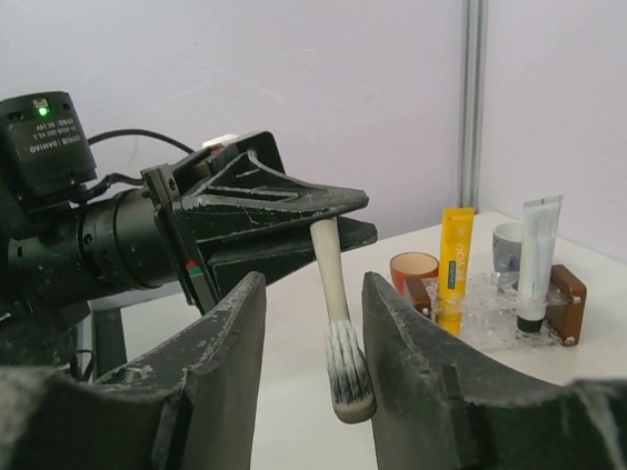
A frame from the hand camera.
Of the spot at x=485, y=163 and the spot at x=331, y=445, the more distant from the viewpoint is the spot at x=485, y=163.
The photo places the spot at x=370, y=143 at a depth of 34.2in.
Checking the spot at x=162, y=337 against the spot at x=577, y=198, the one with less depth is the spot at x=162, y=337.
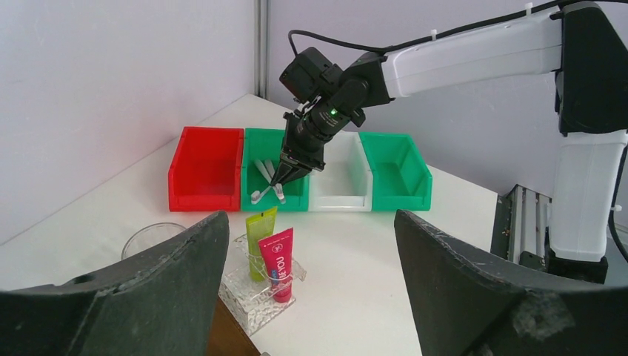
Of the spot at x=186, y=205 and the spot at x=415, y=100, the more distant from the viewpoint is the spot at x=415, y=100.
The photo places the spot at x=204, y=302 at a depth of 4.5in.
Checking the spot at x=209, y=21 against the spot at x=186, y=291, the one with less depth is the spot at x=186, y=291.
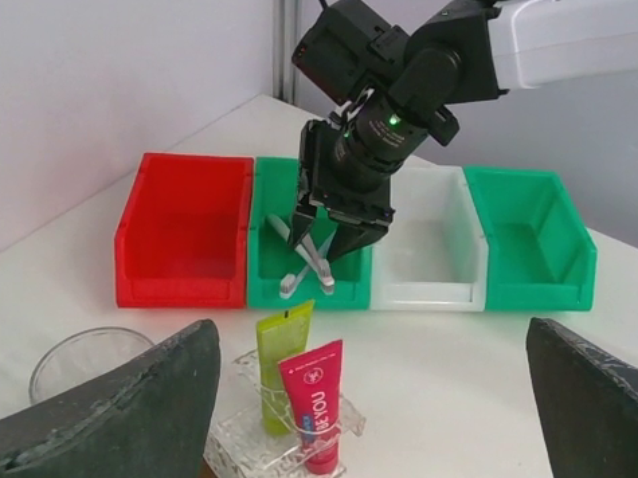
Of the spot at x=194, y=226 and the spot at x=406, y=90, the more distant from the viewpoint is the spot at x=194, y=226.
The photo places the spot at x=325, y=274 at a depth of 21.7in.
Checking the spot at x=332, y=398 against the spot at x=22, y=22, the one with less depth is the spot at x=332, y=398.
